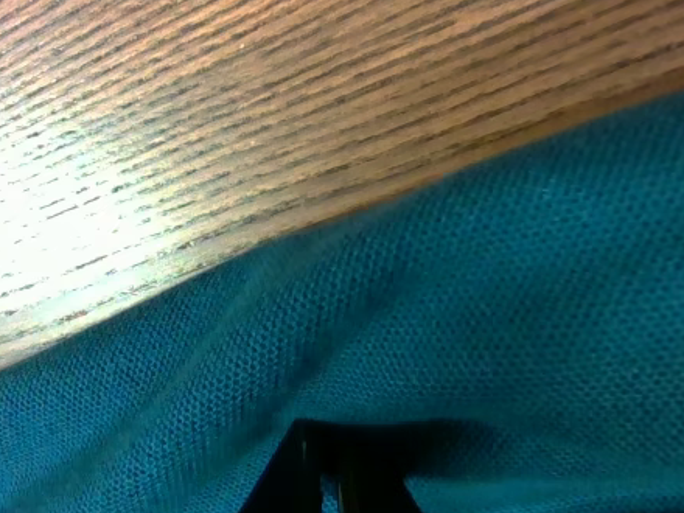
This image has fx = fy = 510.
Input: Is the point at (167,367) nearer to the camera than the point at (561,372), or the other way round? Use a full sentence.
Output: Of the point at (561,372) and the point at (167,367), nearest the camera position is the point at (561,372).
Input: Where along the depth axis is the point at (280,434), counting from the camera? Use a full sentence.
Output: The depth of the point at (280,434) is 9.1 cm.
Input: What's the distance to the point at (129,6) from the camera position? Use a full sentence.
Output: From the lens, the point at (129,6) is about 8.6 cm away.
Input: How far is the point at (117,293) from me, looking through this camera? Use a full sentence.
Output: The point at (117,293) sits 10.1 cm from the camera.
